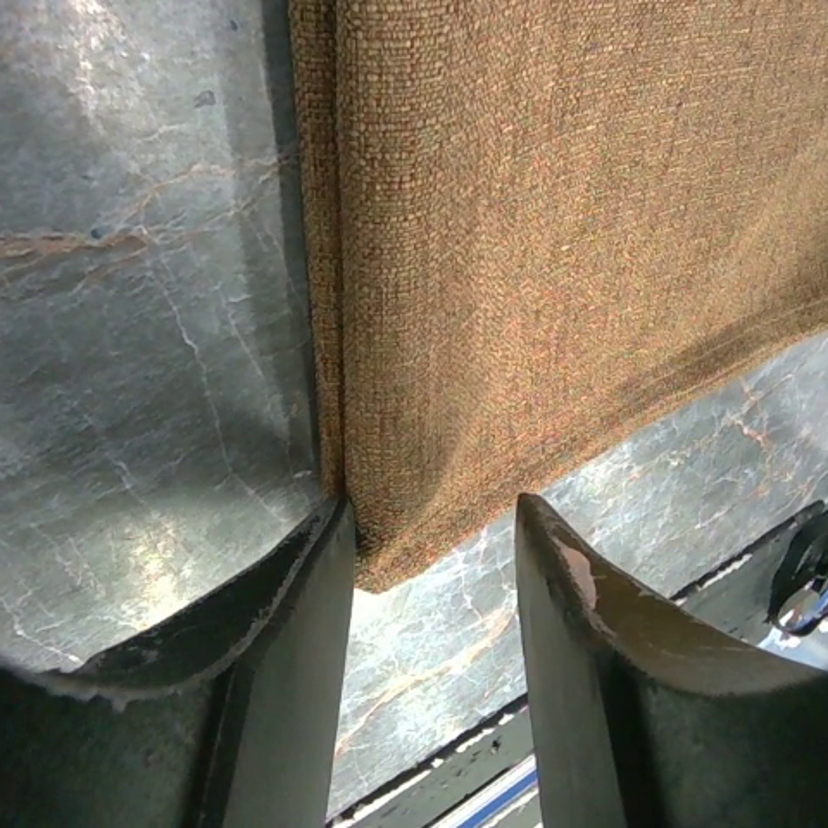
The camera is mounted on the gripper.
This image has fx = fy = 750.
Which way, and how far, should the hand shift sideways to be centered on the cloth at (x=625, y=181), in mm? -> right: 41 mm
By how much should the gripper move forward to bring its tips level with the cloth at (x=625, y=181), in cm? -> 5.8 cm
